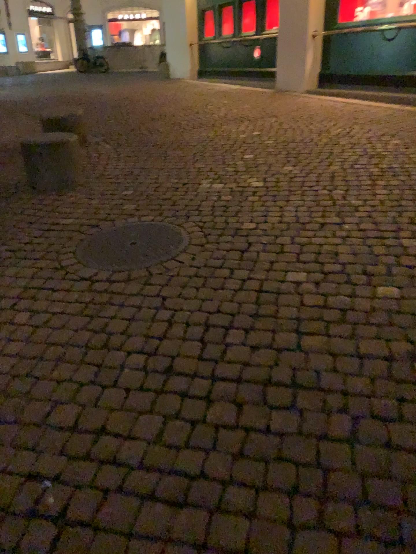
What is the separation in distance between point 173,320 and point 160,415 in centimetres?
59

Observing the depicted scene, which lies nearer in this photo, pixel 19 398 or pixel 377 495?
pixel 377 495

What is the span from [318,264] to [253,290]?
0.42 m

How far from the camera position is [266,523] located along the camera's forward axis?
1250 mm

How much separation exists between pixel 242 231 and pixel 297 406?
1.53 m

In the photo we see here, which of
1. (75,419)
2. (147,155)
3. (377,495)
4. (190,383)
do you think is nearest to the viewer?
(377,495)

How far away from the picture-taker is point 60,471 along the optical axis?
1.46 m

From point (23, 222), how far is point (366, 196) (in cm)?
252

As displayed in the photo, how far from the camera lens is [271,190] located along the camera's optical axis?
3574 mm

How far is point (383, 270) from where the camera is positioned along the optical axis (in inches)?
92.3

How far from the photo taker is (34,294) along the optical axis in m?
2.48

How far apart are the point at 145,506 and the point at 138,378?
0.57 m

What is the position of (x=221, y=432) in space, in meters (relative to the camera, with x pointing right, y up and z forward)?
(0.05, -0.55, 1.54)

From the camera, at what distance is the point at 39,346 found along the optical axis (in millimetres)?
2076

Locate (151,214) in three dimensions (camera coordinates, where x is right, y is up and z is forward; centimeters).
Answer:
(-40, 41, 334)

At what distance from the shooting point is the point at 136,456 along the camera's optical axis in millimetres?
1488

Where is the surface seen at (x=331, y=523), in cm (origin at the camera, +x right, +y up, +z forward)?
(34, -69, 124)

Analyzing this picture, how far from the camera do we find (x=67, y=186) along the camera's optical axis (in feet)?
13.2

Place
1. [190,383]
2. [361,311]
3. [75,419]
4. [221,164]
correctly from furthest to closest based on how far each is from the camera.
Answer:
1. [221,164]
2. [361,311]
3. [190,383]
4. [75,419]

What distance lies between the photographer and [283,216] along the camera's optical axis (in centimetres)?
311

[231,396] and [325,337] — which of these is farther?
[325,337]

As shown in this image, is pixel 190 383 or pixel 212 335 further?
pixel 212 335

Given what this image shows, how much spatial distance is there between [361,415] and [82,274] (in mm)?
1695
